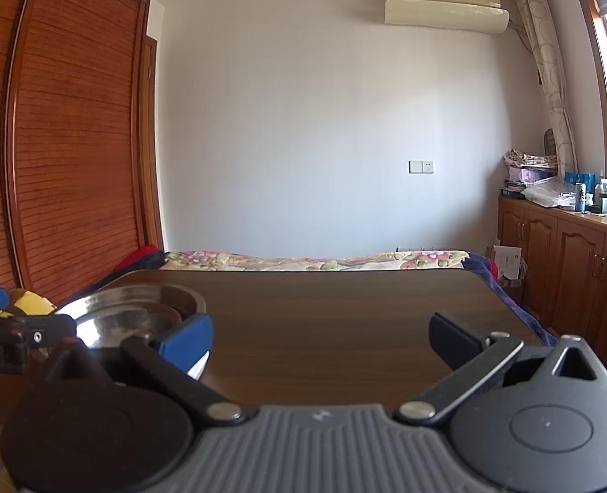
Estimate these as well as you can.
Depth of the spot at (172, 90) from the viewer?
224.5 centimeters or so.

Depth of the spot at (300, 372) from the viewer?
30.5 centimeters or so.

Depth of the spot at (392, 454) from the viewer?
4.5 centimeters or so.

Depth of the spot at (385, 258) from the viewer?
150.3 centimeters or so.

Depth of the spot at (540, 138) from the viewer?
188.9 centimeters or so.

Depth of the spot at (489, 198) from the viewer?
207.6 centimeters or so.

